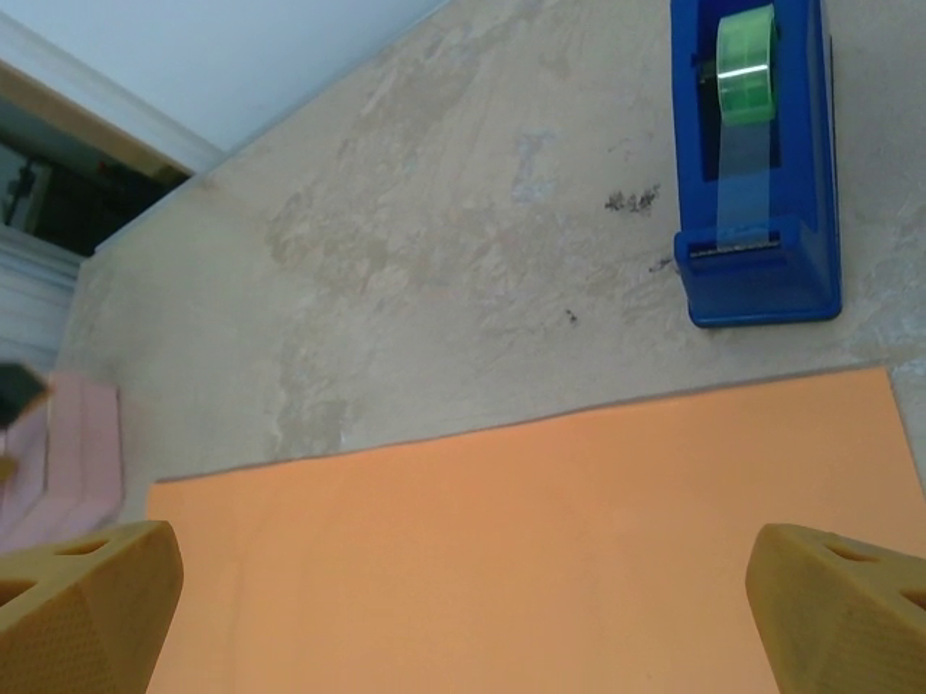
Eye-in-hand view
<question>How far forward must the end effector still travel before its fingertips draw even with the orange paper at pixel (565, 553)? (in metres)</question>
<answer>around 0.14 metres</answer>
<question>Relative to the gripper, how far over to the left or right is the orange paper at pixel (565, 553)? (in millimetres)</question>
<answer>50 millimetres to the right</answer>
